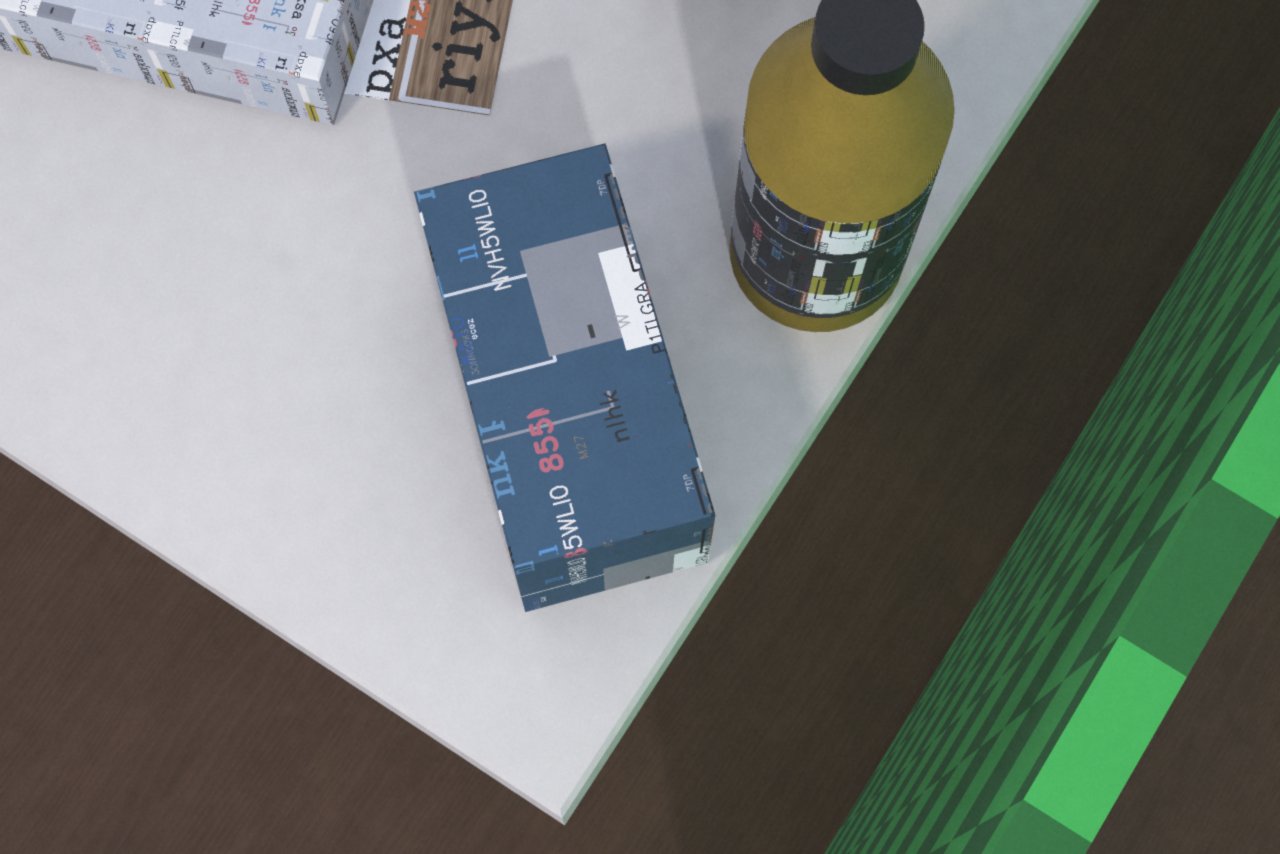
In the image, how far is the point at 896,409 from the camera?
5.360 ft

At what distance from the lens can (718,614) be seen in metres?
1.586

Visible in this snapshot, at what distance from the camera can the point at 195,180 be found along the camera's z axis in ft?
2.372

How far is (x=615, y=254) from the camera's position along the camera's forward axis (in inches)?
25.27

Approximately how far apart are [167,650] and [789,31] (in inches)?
43.09

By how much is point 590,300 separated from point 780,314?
8.9 cm

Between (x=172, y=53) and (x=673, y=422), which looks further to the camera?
(x=172, y=53)

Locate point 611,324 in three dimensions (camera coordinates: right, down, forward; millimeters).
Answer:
(-9, -32, 635)

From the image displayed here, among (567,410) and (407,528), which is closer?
(567,410)

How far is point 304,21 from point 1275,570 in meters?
1.119

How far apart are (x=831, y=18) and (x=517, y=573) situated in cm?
19.2

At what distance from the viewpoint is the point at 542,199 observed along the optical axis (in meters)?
0.647

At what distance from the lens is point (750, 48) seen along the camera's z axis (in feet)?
2.422

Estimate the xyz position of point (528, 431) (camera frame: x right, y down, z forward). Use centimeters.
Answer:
(-3.4, 0.1, 62.5)

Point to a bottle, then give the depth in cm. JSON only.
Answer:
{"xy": [837, 162], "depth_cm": 58.5}

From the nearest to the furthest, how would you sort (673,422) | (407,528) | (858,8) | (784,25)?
(858,8) < (673,422) < (407,528) < (784,25)

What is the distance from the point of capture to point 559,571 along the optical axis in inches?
24.96

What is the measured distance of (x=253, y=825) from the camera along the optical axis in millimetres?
1540
